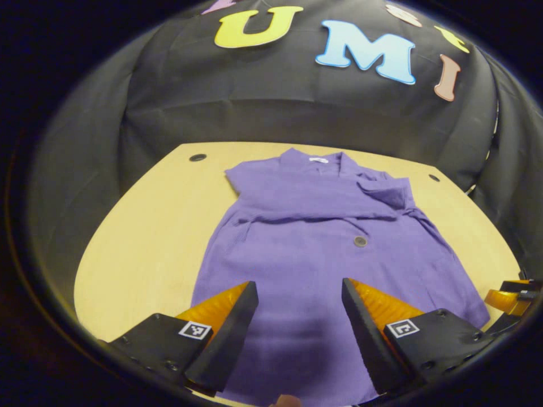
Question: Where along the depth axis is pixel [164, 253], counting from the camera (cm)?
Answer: 24.7 cm

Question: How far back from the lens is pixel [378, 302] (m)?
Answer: 0.086 m

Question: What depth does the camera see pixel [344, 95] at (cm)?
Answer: 50.0 cm

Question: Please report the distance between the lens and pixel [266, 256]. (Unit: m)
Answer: 0.238 m

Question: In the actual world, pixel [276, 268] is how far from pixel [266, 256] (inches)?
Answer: 0.9 in

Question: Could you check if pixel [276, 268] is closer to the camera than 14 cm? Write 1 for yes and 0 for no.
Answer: 0

